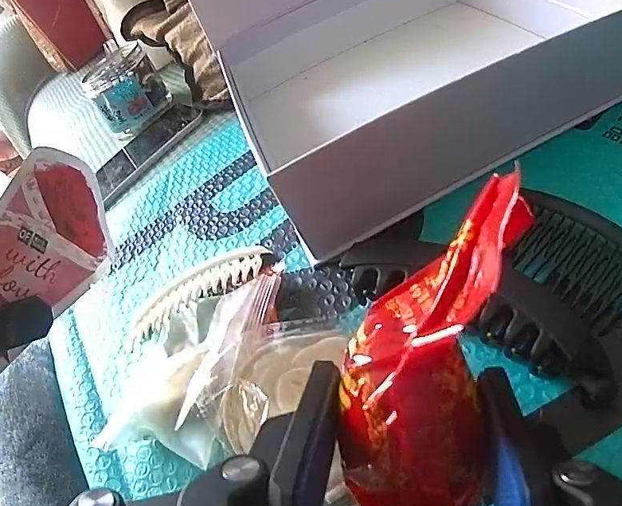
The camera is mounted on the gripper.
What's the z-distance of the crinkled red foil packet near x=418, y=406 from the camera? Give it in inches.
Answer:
3.7
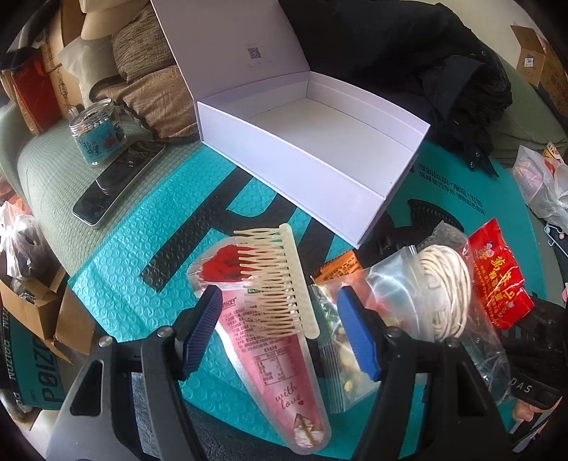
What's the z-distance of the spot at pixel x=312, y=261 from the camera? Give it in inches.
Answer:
6.6
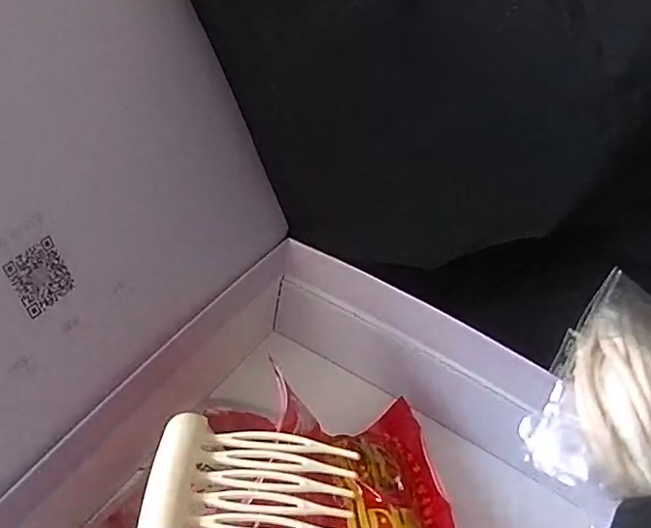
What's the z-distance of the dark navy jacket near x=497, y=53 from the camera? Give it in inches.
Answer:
7.0
